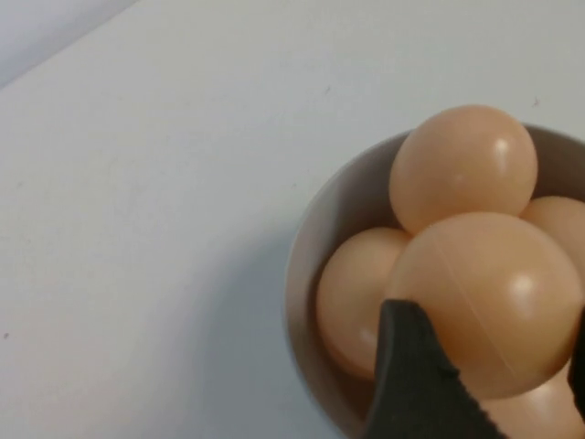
**Question:** How far from the camera would you say the peach-tan egg at (494, 293) is? No need to be exact. Tell me briefly.
**Answer:** 12 cm.

**Question:** quick check: point (235, 71) or point (335, 156) closer to cam? Tell me briefly.
**Answer:** Should be point (335, 156).

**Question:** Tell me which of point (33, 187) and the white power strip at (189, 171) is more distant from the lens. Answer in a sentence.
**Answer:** This image doesn't seem to have a white power strip in it.

**Question:** Which one is closer up, point (287, 220) or the bowl at (311, 247)? Answer in a sentence.
**Answer:** The bowl at (311, 247) is nearer.

**Question:** Point (83, 81) is how far from point (79, 300)? No need to be exact. Tell me briefly.
**Answer:** Roughly 17 cm in a straight line.

